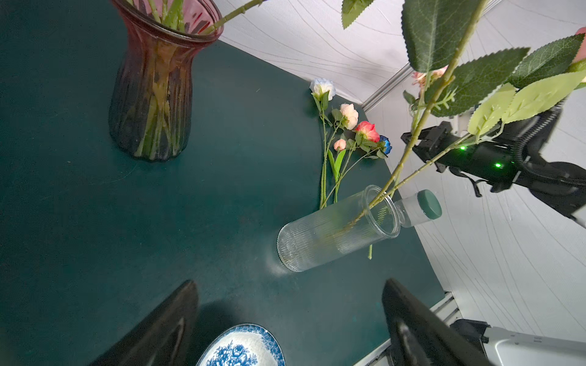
How much farther forward along the gripper's pointing direction is the blue-and-white bowl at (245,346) than the fingertips in millimetres? Answer in JSON.
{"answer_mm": 82}
Give me the range from the camera to the dark vase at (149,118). Measure in millimetres. Answer in JSON.
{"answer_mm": 261}
Would lining up on the dark vase mean heading right? Answer in JSON.
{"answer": false}
so is the blue-and-white bowl left of the tool tip or what
Answer in JSON.
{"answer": true}
What's the tool-frame vertical offset between the gripper's line and the blue-and-white bowl in millimetres? Answer in JSON. Use signs: + is up.
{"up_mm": -217}
